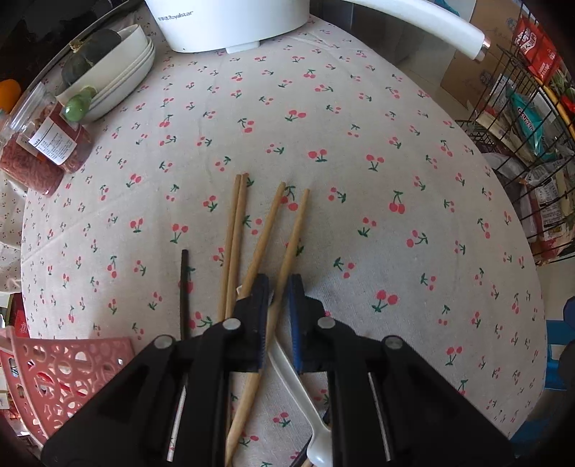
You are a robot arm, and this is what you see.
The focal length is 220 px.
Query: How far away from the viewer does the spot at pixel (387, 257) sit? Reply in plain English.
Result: Seen from the camera, the spot at pixel (387, 257) lies at a depth of 12.5 cm.
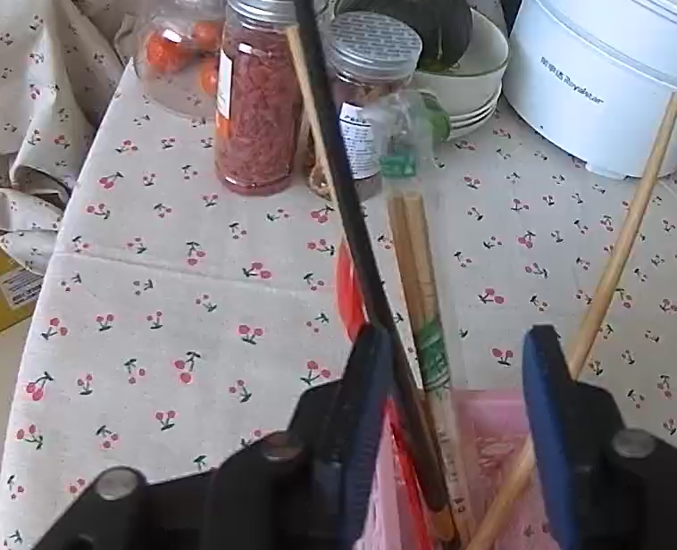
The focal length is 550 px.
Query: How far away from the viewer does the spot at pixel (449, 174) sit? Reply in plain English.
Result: Seen from the camera, the spot at pixel (449, 174) lies at a depth of 41.7 cm.
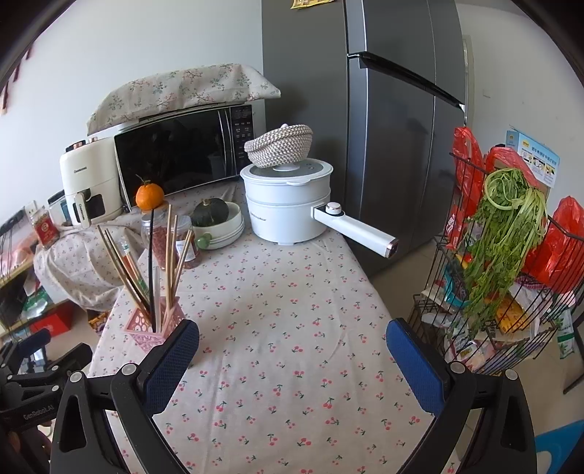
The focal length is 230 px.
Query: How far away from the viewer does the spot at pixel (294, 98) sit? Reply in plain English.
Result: Seen from the camera, the spot at pixel (294, 98) lies at a depth of 67.4 cm.
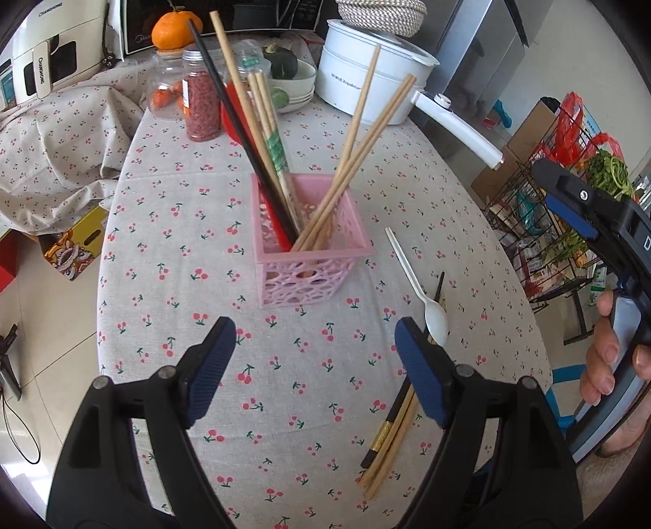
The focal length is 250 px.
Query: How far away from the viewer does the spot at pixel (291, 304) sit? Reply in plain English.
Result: Seen from the camera, the spot at pixel (291, 304) lies at a depth of 23.1 cm.
